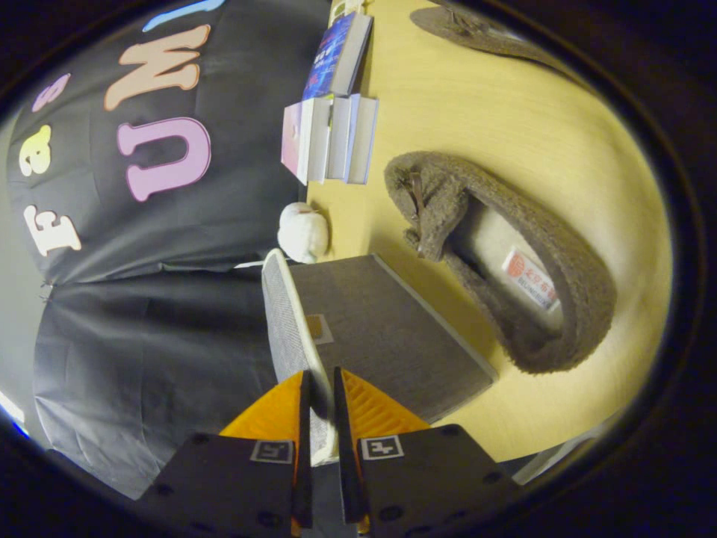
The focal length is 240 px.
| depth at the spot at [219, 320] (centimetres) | 65.4 |
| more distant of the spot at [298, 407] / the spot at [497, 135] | spot at [497, 135] |
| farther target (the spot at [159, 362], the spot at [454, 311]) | spot at [159, 362] |
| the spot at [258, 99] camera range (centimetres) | 49.8 |
